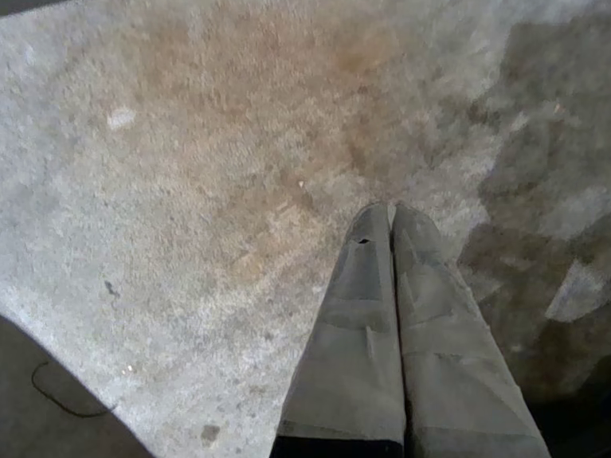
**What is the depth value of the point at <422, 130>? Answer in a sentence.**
The image puts the point at <422, 130> at a depth of 47.0 cm.

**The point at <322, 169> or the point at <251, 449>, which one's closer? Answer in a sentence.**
Checking the point at <251, 449> against the point at <322, 169>, the one with less depth is the point at <322, 169>.

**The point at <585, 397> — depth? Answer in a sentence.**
The image puts the point at <585, 397> at a depth of 51.5 cm.

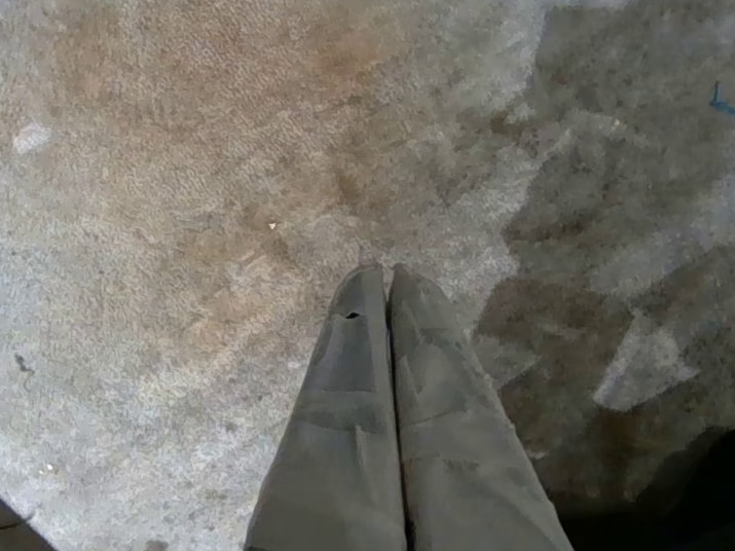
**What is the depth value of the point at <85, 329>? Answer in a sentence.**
The image puts the point at <85, 329> at a depth of 48.0 cm.

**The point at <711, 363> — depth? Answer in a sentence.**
The image puts the point at <711, 363> at a depth of 51.0 cm.

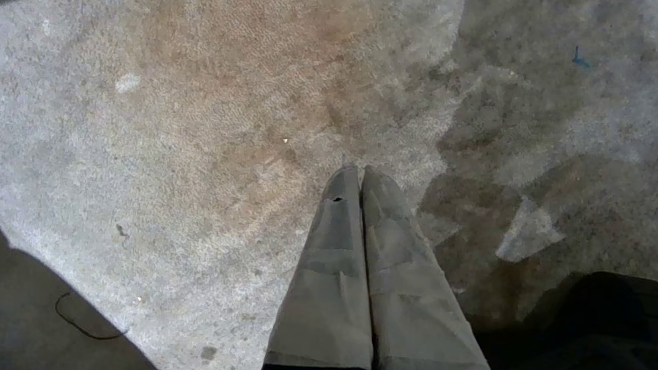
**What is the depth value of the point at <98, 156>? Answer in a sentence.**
The image puts the point at <98, 156> at a depth of 47.4 cm.

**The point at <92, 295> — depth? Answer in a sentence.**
The image puts the point at <92, 295> at a depth of 51.7 cm.

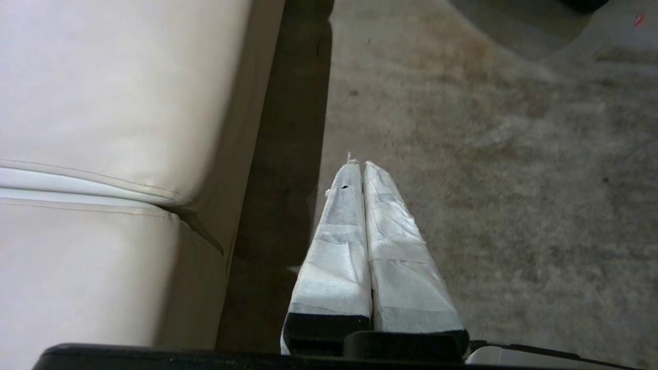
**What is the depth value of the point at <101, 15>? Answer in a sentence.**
The image puts the point at <101, 15> at a depth of 34.9 cm.

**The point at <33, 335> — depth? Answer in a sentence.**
The image puts the point at <33, 335> at a depth of 23.5 cm.

